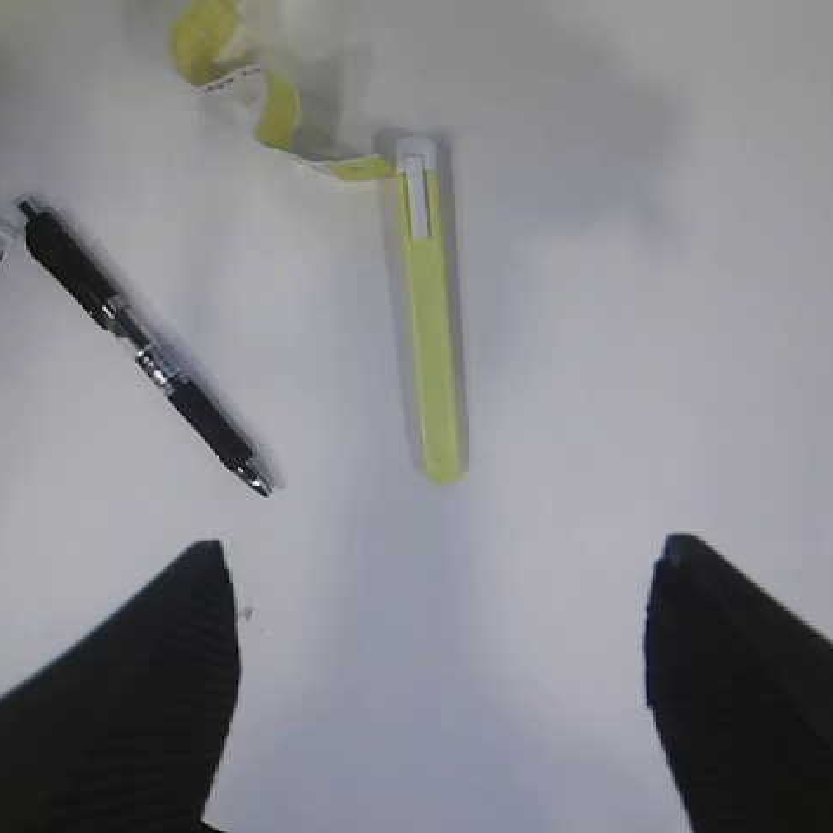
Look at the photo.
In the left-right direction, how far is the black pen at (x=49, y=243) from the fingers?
Measured sideways from the fingers, the position of the black pen at (x=49, y=243) is 14.4 cm to the left.
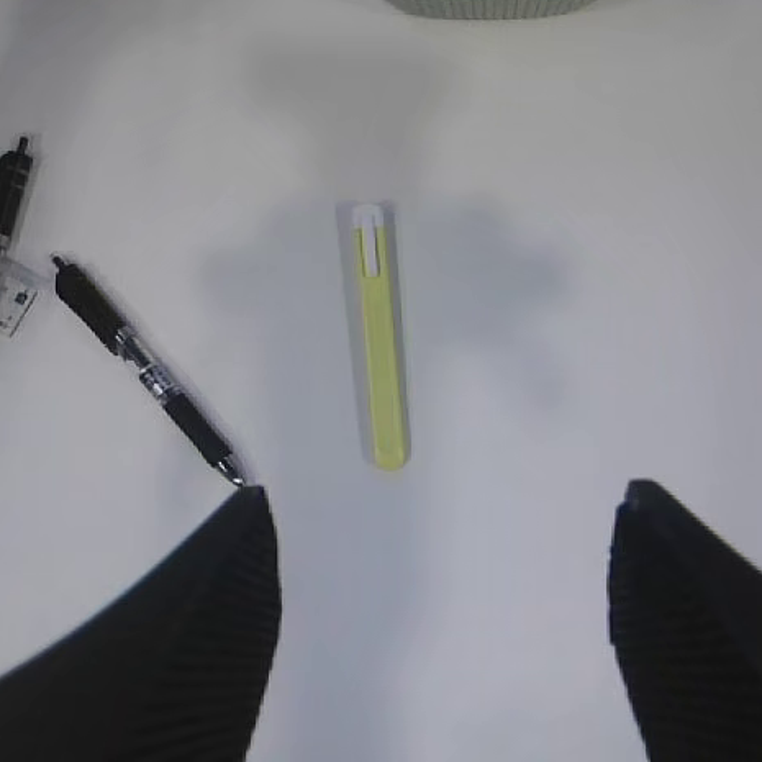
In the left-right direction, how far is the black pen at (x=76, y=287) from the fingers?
Measured sideways from the fingers, the position of the black pen at (x=76, y=287) is 17.1 cm to the left.
